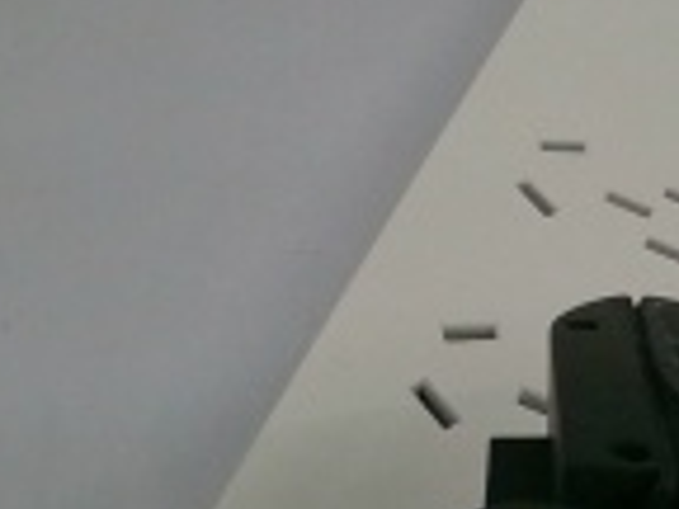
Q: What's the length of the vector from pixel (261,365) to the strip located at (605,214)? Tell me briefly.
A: About 6.2 centimeters, straight-line.
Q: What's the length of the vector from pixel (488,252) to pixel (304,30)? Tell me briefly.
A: About 8.7 centimeters, straight-line.
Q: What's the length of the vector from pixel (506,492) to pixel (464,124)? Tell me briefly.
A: About 10.1 centimeters, straight-line.
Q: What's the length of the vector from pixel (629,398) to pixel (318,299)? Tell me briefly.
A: About 10.1 centimeters, straight-line.
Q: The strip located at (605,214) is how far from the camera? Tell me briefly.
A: Maybe 16.6 centimeters.
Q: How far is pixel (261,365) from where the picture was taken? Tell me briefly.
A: Close to 17.5 centimeters.
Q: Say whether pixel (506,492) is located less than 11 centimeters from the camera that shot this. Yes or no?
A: yes
